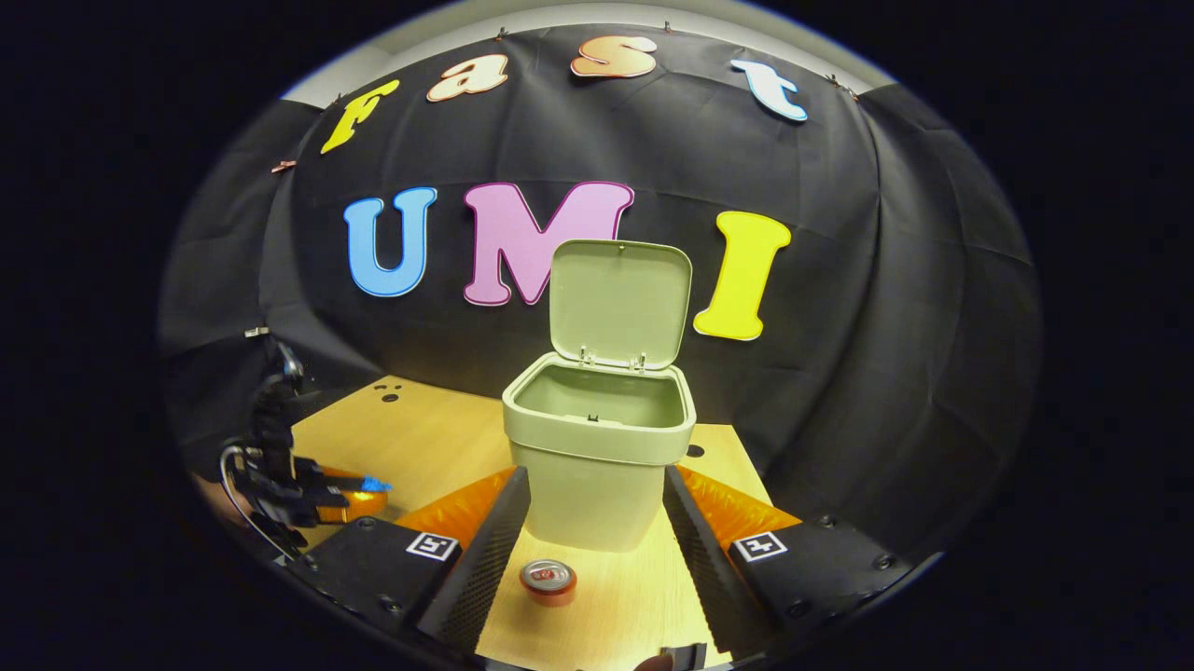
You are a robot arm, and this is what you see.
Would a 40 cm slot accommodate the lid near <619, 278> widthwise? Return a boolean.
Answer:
true
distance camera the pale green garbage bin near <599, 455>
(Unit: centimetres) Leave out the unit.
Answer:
25.7
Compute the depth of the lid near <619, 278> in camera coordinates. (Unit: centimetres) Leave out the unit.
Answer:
39.4
